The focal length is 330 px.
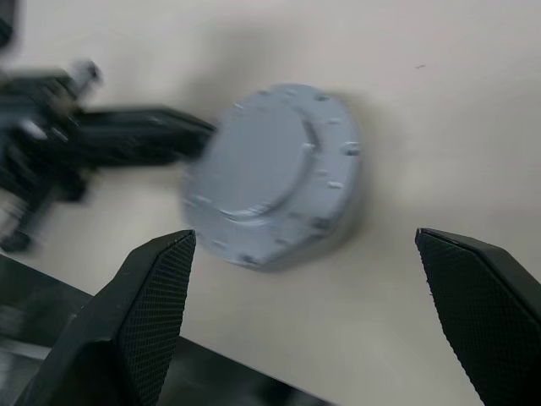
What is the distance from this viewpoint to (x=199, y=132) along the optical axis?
0.168 m

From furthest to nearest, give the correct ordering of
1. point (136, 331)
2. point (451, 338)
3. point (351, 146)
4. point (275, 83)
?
point (275, 83), point (351, 146), point (451, 338), point (136, 331)

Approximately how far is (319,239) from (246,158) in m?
0.052

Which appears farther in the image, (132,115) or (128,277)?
(132,115)

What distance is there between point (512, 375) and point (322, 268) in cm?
9.7

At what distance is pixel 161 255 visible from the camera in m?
0.074

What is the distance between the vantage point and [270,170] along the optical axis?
148 millimetres

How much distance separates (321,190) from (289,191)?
1.3 cm

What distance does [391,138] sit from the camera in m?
0.161

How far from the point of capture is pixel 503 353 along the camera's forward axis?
64 mm

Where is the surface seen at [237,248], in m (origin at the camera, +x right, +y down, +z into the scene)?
(-0.013, 0.020, 0.148)

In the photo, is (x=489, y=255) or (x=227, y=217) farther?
(x=227, y=217)

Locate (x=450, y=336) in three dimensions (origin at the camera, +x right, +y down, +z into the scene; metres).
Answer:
(0.046, 0.033, 0.082)

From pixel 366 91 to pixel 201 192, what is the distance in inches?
3.96

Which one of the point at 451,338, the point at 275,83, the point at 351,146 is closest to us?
the point at 451,338

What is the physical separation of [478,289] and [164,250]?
0.228ft

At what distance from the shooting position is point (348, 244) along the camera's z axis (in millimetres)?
154

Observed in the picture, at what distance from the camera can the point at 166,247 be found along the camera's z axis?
0.256ft

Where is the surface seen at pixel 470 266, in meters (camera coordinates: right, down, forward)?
(0.046, 0.014, 0.074)

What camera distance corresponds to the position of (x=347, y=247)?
0.154 m

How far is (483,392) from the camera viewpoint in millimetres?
70

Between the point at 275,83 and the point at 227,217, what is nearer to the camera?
the point at 227,217

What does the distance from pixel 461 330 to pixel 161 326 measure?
0.225 feet
